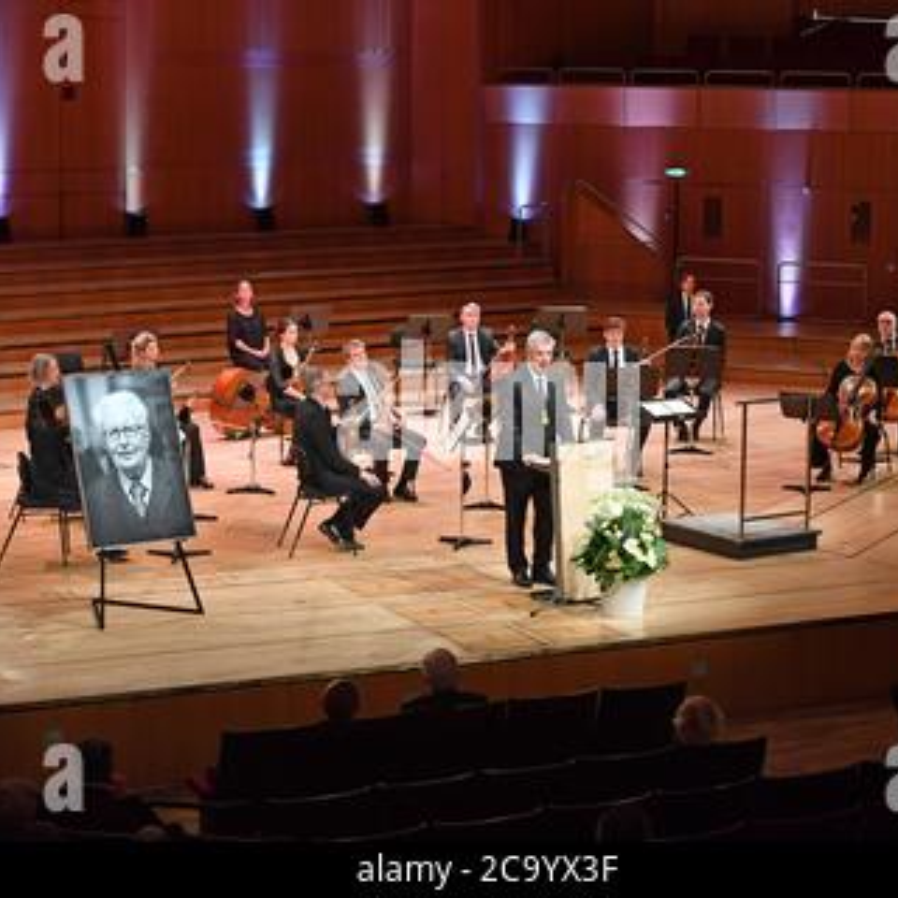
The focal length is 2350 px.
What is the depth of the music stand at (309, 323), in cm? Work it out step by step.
Edge pixels: (292, 317), (330, 317)
Actual span ≈ 25.1 cm
Span in pixels = 330 − 292 = 38 px
Distance from the camera = focal length × actual span / span in pixels = 2350 × 25.1 / 38 = 1552.2 cm
